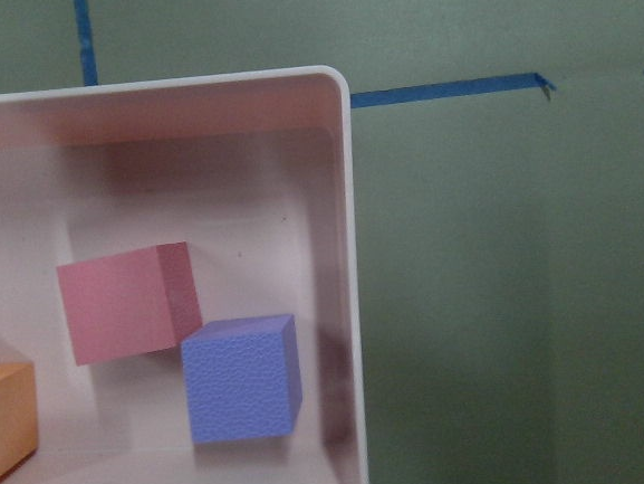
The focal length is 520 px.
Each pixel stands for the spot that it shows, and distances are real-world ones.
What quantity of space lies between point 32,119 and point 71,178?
2.96 inches

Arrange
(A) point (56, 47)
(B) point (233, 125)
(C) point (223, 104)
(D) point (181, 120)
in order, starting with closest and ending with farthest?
1. (C) point (223, 104)
2. (D) point (181, 120)
3. (B) point (233, 125)
4. (A) point (56, 47)

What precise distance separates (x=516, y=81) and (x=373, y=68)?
0.097m

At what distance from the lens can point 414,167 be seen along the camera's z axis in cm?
35.5

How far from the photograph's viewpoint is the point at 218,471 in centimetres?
34.3

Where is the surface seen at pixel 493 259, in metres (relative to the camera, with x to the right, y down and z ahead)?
(0.118, 0.012, 0.356)

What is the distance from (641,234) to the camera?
35.0 cm

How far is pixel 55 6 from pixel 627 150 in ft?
1.343

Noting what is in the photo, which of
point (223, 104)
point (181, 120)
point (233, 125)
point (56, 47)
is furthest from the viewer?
point (56, 47)

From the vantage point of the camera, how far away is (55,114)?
29.2 centimetres

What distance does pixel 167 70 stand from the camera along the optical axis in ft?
1.184

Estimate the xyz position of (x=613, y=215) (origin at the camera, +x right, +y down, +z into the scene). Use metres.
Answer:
(0.197, -0.018, 0.350)

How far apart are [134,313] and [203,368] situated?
2.06 inches

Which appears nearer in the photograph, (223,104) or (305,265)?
(223,104)

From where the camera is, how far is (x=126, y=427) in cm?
37.3

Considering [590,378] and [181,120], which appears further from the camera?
[590,378]

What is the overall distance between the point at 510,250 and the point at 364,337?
0.117 m

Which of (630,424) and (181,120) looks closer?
(181,120)

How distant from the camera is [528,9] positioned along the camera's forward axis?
347 mm

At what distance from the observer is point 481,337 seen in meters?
0.358

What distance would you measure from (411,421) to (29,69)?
1.209 ft

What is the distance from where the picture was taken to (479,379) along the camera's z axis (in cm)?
36.0

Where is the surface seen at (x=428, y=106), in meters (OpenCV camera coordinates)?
(0.072, -0.092, 0.353)
